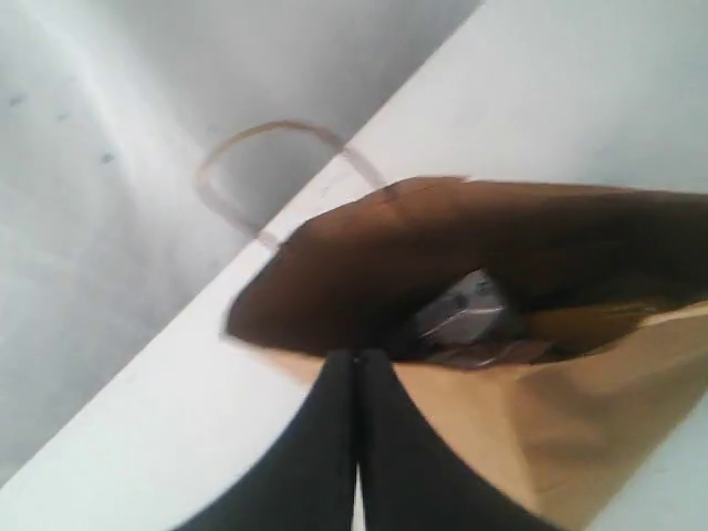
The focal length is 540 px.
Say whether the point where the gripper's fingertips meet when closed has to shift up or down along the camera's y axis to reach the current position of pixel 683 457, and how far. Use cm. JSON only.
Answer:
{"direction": "down", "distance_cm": 13.0}

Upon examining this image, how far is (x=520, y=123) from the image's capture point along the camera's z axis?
2.037 ft

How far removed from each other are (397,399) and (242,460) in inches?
20.11

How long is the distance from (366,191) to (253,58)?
0.201m

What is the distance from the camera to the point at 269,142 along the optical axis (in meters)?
0.707

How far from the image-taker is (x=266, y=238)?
686 mm

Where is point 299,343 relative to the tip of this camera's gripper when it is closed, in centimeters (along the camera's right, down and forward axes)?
(-3.7, 3.6, 24.2)

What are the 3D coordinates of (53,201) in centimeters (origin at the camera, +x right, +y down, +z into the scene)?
(-32.3, -4.3, 59.7)

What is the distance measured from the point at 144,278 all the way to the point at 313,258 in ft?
1.478

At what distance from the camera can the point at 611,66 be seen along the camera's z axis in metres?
0.612

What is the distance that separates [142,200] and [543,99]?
484 mm

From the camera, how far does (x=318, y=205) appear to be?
680 millimetres

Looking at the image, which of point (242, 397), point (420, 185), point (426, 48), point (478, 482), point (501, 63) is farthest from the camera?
point (426, 48)

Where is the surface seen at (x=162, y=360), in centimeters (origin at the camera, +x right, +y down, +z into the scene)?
(-22.4, 14.0, 64.6)

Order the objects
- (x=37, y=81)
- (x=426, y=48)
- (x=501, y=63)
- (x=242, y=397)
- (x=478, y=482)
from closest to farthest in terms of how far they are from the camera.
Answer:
(x=478, y=482) → (x=37, y=81) → (x=242, y=397) → (x=501, y=63) → (x=426, y=48)

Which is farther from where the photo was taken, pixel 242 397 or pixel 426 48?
pixel 426 48

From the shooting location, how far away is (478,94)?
66.8 centimetres

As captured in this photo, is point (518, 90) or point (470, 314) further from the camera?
point (518, 90)

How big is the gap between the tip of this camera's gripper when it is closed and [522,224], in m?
0.272

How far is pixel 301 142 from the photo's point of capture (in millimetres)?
740

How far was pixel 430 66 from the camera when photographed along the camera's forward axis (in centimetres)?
72.7

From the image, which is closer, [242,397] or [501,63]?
[242,397]

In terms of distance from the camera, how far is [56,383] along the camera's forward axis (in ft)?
2.425

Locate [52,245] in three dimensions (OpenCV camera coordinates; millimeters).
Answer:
(-341, 4, 626)

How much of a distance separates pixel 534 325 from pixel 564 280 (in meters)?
0.042

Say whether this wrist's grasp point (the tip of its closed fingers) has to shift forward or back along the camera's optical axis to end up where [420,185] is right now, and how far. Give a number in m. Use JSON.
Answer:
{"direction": "forward", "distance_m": 0.222}

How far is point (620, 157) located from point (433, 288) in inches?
10.52
